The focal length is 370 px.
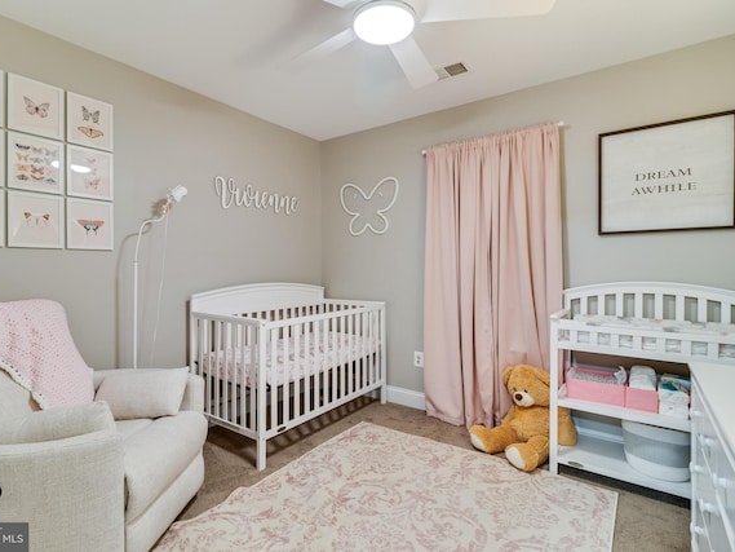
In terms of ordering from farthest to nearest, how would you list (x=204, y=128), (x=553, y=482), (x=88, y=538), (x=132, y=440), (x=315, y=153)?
(x=315, y=153) → (x=204, y=128) → (x=553, y=482) → (x=132, y=440) → (x=88, y=538)

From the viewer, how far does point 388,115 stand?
2.93 metres

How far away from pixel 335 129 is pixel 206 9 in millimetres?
1632

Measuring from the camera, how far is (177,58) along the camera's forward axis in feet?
6.74

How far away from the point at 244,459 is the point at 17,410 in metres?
1.15

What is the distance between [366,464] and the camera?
2096mm

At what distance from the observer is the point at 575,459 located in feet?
6.66

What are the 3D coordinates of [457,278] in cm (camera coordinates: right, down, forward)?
(66, 2, 272)

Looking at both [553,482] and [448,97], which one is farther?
[448,97]

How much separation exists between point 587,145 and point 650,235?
66 cm

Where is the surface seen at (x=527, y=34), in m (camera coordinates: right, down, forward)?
(0.82, -1.24, 1.91)

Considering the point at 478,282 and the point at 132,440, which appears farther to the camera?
the point at 478,282

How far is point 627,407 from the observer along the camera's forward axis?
1862 millimetres

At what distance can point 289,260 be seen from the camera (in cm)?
324

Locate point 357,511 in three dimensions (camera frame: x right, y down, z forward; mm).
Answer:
(-52, 1089, 1694)

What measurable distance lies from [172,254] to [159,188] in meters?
0.42

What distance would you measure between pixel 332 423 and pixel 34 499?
6.00 ft

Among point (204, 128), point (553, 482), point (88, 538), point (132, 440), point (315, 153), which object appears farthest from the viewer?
point (315, 153)

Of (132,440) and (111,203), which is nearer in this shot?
(132,440)

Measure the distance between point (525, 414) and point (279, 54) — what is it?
2.57 m

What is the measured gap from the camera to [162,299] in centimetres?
230

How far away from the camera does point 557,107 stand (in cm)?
242

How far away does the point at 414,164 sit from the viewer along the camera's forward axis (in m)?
2.99
